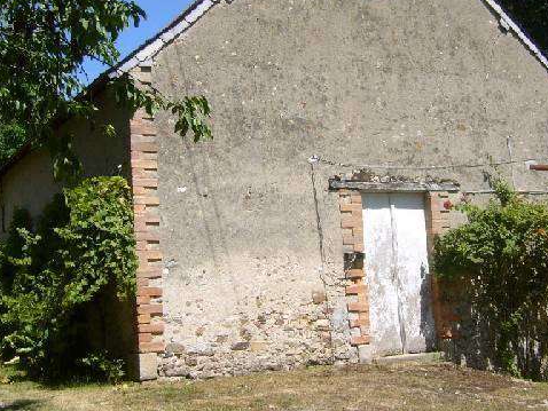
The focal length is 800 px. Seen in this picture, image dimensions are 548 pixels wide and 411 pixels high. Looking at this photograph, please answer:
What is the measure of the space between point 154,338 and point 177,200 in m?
1.71

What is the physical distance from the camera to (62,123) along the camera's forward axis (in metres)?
9.87

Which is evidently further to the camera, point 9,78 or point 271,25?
point 271,25

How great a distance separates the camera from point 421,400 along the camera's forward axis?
9302mm

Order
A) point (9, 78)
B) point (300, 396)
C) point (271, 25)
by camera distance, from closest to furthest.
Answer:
point (9, 78), point (300, 396), point (271, 25)

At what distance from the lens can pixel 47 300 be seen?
1015cm

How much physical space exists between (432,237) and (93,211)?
16.7ft

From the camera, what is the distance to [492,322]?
12153 millimetres

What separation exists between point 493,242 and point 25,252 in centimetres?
662

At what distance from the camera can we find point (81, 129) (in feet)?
37.8

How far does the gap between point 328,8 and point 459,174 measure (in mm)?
3238

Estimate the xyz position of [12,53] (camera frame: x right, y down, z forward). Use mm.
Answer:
(-2374, -1380, 7116)

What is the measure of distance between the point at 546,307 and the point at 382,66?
4.36 metres

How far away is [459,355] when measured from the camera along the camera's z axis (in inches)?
471

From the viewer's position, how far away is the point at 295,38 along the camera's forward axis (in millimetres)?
11069

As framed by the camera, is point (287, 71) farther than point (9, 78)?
Yes

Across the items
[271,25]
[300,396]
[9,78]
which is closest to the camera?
[9,78]

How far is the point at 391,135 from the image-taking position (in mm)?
11717

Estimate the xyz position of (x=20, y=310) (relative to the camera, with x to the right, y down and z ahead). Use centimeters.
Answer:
(-330, 136, 1043)

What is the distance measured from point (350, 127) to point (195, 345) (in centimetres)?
378

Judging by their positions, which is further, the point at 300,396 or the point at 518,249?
the point at 518,249

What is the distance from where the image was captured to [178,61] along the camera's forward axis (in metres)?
10.3

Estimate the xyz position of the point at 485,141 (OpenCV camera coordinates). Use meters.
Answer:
(3.33, -1.01, 12.49)
